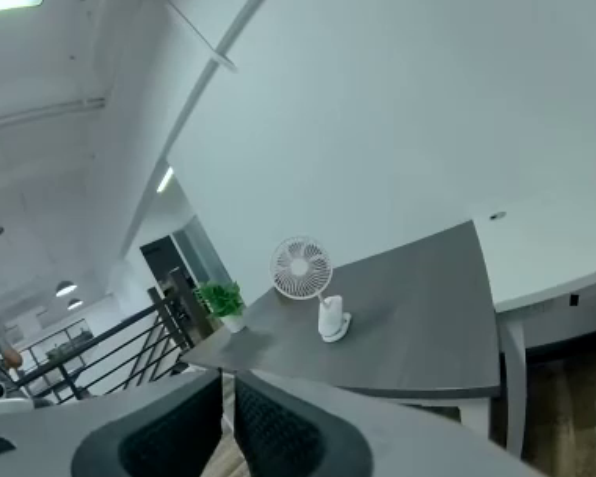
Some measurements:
Which is closer to where the photo was taken from, the fan seen at (309, 284) or point (38, 170)?
The fan seen at (309, 284)
The fan seen at (309, 284) and point (77, 262): distance in metres?
~6.54 m
Point (195, 146) vs point (36, 168), which is nearer the lens?
Point (195, 146)
At what distance from the camera does point (77, 262) appear in metres?
~4.19 m
Which is further into the scene, point (348, 203) or point (411, 74)?
Point (348, 203)
What's the straight distance from point (195, 146) over to point (370, 261) in metres?
~1.38 m
